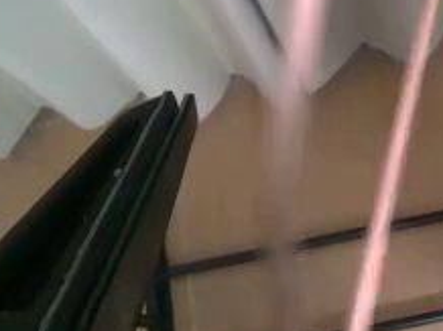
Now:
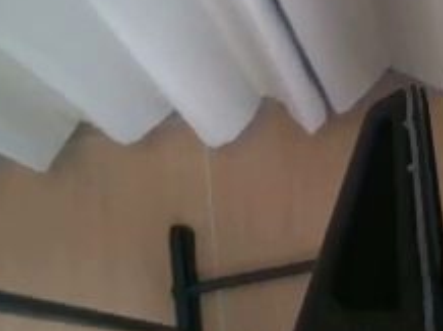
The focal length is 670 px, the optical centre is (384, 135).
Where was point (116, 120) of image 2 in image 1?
[80, 106]
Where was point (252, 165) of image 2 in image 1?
[223, 147]
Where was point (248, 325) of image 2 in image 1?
[219, 311]
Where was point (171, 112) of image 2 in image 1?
[137, 95]
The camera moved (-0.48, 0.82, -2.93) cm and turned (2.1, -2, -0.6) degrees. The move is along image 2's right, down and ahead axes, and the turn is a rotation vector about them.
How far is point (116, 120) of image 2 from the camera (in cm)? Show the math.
Same point in image 1: (80, 106)
Lens distortion: small
Corrected for the turn = (80, 106) rotated by (-2.1, 2, 0.6) degrees = (108, 128)
Parallax in x = 108 − 116 = -8 px, too small to triangulate
Depth ≈ 117.5 cm
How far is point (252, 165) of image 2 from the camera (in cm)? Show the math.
Same point in image 1: (223, 147)
Lens distortion: small
Corrected for the turn = (223, 147) rotated by (-2.1, 2, 0.6) degrees = (247, 170)
Parallax in x = 247 − 252 = -5 px, too small to triangulate
Depth ≈ 126.6 cm
